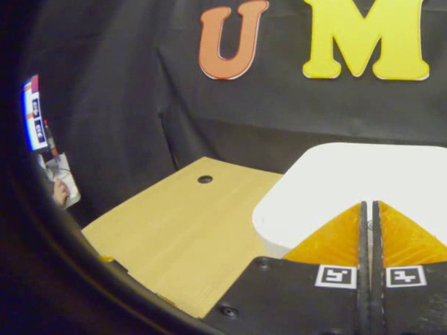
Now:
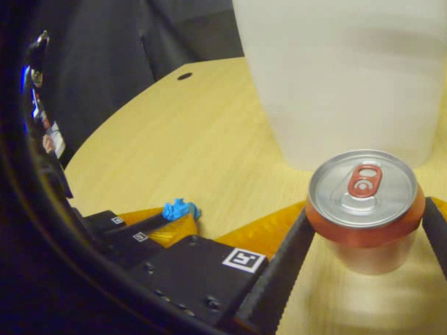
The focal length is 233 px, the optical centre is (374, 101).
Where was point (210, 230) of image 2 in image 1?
out of view
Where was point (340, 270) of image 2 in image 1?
out of view
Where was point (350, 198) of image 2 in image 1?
out of view
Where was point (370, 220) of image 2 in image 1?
out of view
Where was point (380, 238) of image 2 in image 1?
out of view
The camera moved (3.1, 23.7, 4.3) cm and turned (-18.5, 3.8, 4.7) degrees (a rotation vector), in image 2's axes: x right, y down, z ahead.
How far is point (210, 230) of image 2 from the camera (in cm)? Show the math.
In image 1: out of view, so can't triangulate
Depth ≈ 16.0 cm
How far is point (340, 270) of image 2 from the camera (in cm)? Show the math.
In image 1: out of view, so can't triangulate
Depth ≈ 14.6 cm
